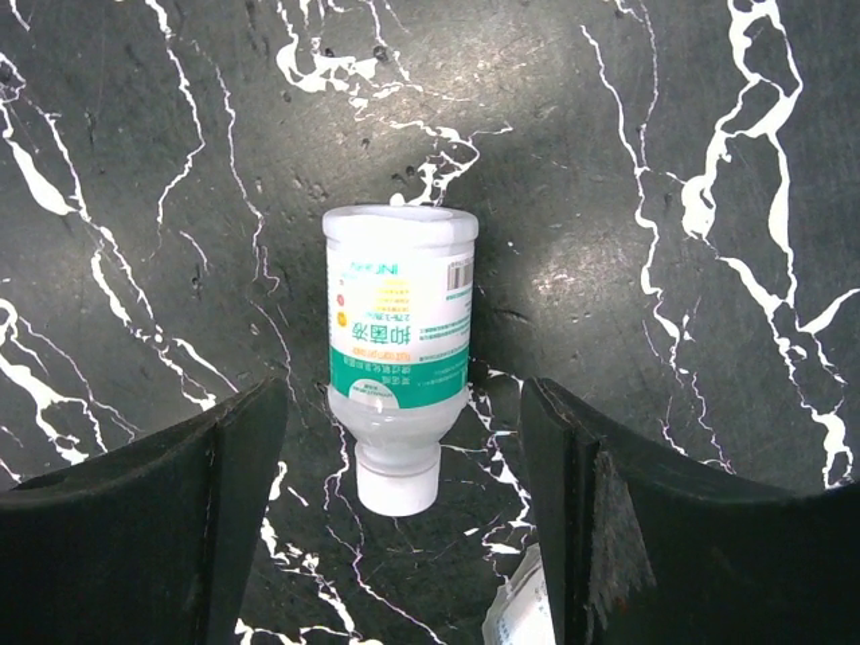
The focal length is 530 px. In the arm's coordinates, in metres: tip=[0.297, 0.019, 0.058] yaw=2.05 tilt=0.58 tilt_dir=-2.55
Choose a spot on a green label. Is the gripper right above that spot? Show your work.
Green label: pixel (432, 382)
Where the gripper would land: (403, 383)
Gap right in the picture ≈ 0.008 m
Gap up in the picture ≈ -0.001 m
Picture right, in the arm's axes = (cos(yaw), sin(yaw)) = (cos(2.05), sin(2.05)) = (-0.461, 0.887)
Picture up, in the arm's axes = (-sin(yaw), cos(yaw)) = (-0.887, -0.461)
Move = gap right × picture right + gap up × picture up = 0.008 × (-0.461, 0.887) + (-0.001) × (-0.887, -0.461) = (-0.003, 0.008) m
Target = tip + move = (0.297, 0.019) + (-0.003, 0.008) = (0.294, 0.027) m
Length of the move = √((-0.003)² + 0.008²) = 0.009 m
Lined up (within 0.02 m)? 0.009 < 0.02, so yes
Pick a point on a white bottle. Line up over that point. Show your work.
White bottle: pixel (401, 261)
Where the gripper would land: (403, 383)
Gap right in the picture ≈ -0.001 m
Gap up in the picture ≈ 0.034 m
Picture right, in the arm's axes = (cos(yaw), sin(yaw)) = (cos(2.05), sin(2.05)) = (-0.461, 0.887)
Picture up, in the arm's axes = (-sin(yaw), cos(yaw)) = (-0.887, -0.461)
Move = gap right × picture right + gap up × picture up = -0.001 × (-0.461, 0.887) + 0.034 × (-0.887, -0.461) = (-0.030, -0.017) m
Target = tip + move = (0.297, 0.019) + (-0.030, -0.017) = (0.267, 0.002) m
Length of the move = √((-0.030)² + (-0.017)²) = 0.034 m
Lined up before the move (within 0.02 m)? 0.034 ≥ 0.02, so no
